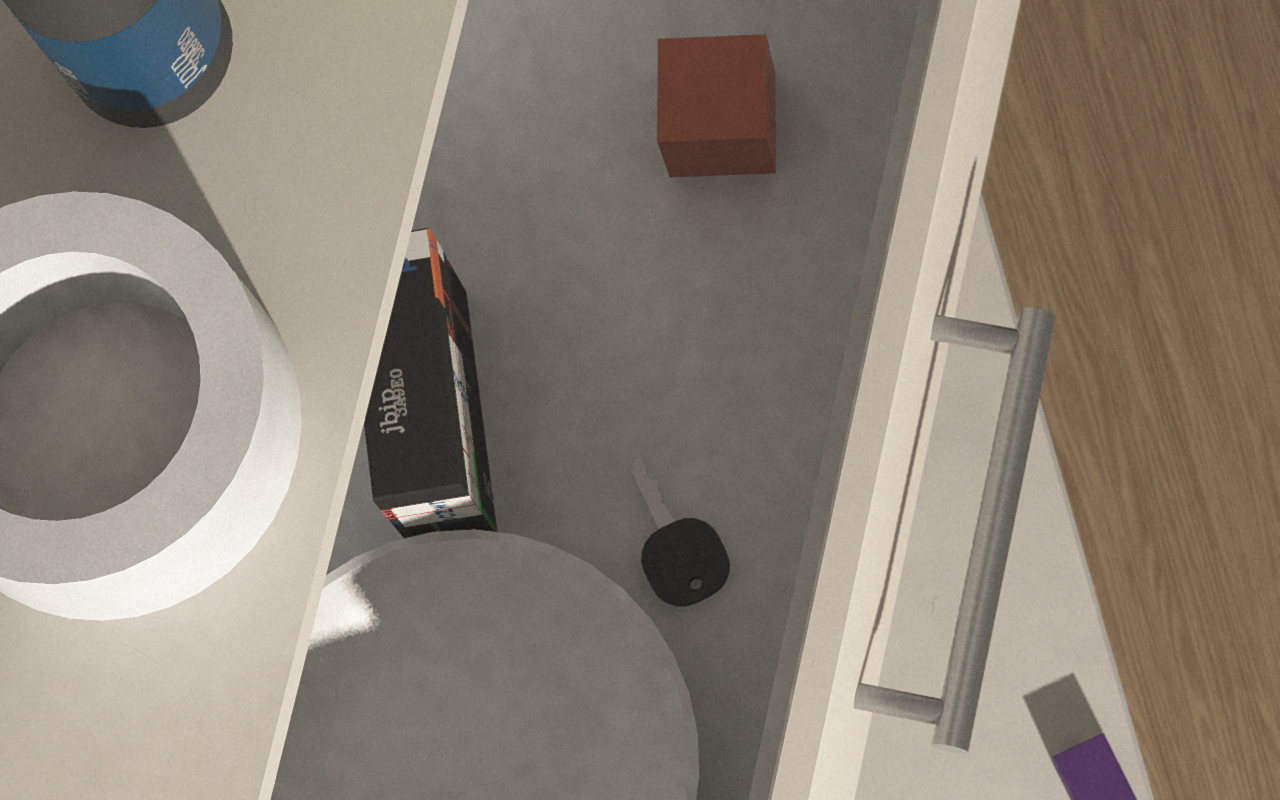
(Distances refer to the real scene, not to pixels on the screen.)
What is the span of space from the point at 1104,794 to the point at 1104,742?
0.066 ft

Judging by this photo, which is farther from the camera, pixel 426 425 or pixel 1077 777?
pixel 1077 777

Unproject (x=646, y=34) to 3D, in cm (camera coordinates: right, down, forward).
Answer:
(0.2, -12.1, 115.8)

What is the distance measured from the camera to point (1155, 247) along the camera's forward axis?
2.40m

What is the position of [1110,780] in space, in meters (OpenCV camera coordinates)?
(0.182, 0.147, 1.350)

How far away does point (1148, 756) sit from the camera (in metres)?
2.31

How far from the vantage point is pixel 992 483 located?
103.7cm

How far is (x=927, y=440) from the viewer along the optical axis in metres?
1.11

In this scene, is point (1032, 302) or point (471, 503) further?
point (1032, 302)

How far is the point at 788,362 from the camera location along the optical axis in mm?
1122

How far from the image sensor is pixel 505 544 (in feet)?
3.57

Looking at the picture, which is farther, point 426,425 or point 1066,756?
point 1066,756

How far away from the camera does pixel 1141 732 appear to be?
231.4 centimetres

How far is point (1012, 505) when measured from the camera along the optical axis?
3.397 ft

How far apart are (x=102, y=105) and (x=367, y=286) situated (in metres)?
0.09

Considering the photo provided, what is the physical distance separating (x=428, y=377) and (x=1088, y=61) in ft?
4.75

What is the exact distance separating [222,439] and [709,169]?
0.822ft

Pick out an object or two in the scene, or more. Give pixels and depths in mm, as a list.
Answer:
- cube (716, 105): 1111 mm
